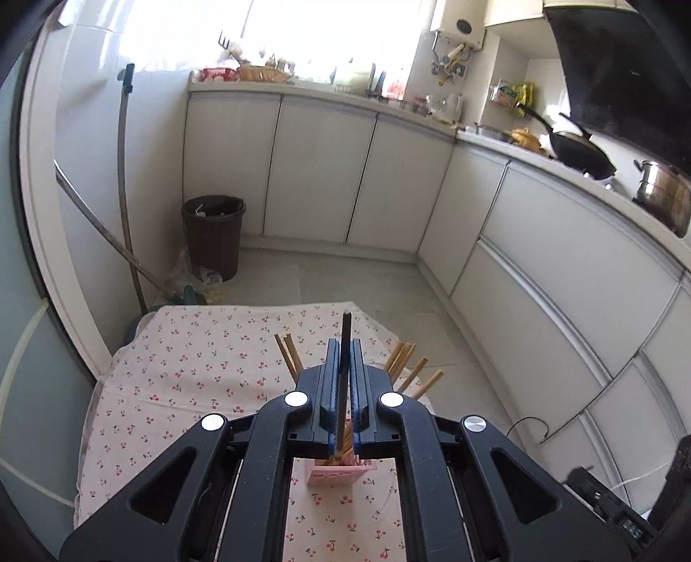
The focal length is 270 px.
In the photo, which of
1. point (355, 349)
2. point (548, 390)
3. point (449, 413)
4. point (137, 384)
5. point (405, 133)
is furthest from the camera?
point (405, 133)

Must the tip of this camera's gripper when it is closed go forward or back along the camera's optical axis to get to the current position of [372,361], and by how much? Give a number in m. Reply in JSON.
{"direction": "forward", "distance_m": 0.381}

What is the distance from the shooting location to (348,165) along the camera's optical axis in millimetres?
1075

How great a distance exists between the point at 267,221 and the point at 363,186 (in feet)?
1.519

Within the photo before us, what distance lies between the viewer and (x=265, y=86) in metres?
0.797

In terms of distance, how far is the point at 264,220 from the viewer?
1.158 m

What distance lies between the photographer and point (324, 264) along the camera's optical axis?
4.236 ft

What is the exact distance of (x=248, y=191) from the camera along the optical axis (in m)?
1.058

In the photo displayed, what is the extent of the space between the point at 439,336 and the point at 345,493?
83.6 cm

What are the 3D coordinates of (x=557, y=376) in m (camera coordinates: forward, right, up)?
(0.543, 0.602, -0.267)

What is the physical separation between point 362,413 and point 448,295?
114.6cm

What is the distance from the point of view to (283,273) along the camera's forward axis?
1159mm

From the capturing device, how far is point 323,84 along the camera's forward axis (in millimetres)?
1213

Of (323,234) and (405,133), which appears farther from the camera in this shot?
(323,234)

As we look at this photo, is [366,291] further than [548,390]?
Yes

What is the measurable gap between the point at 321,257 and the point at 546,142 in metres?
1.373

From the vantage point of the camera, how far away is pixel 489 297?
2.858ft

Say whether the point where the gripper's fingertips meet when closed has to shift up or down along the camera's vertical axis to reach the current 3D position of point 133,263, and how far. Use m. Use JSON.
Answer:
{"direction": "up", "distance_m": 0.076}

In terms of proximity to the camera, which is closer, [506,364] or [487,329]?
[506,364]

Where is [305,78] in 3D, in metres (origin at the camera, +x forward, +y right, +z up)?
(1.235, -0.236, 1.212)

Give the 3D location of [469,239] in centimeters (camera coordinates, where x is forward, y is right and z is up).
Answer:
(99.9, 50.7, 17.4)

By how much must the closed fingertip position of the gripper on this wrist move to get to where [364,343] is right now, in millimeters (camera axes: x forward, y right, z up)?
(418, 40, -93)

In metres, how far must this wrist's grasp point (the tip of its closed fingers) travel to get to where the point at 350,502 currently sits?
0.315

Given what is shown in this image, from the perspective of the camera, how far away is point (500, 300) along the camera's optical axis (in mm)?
819

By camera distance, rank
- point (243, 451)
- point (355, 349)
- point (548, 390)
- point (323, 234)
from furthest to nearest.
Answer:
point (323, 234) → point (548, 390) → point (355, 349) → point (243, 451)

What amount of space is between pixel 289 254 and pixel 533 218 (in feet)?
3.485

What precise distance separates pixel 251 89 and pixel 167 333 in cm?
91.8
